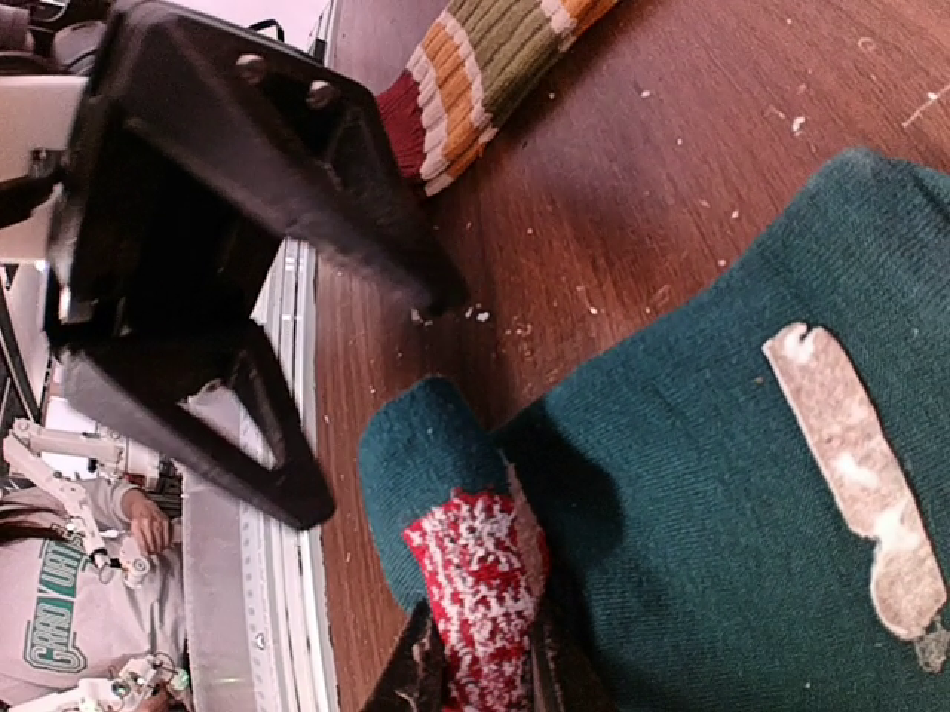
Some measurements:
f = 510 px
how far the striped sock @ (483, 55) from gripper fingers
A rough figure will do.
0.16m
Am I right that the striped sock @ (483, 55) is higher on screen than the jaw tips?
yes
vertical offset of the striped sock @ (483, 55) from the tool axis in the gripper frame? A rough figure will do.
0.12m up
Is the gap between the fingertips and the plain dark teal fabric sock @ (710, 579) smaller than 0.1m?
yes
